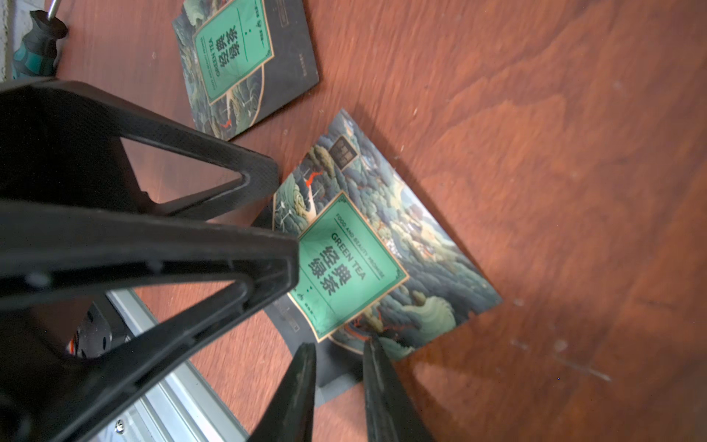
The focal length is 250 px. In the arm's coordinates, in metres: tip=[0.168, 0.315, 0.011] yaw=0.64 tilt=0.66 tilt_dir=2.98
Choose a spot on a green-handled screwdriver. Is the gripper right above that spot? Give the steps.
Green-handled screwdriver: at (48, 31)
Where the gripper would land: (349, 351)
Error right in the image ~ -0.351 m
Error up in the image ~ 0.229 m
Image right, in the arm's axes = (cos(yaw), sin(yaw)) = (cos(0.64), sin(0.64)) = (0.802, 0.597)
Image up, in the arm's axes = (-sin(yaw), cos(yaw)) = (-0.597, 0.802)
Move = error right * image right + error up * image up = -0.351 * (0.802, 0.597) + 0.229 * (-0.597, 0.802) = (-0.418, -0.026) m
Goal = tip + move = (0.168, 0.315) + (-0.418, -0.026) = (-0.250, 0.289) m
Length of the move = sqrt((-0.418)**2 + (-0.026)**2) = 0.419 m
Lined up (within 0.02 m)? 0.419 >= 0.02, so no
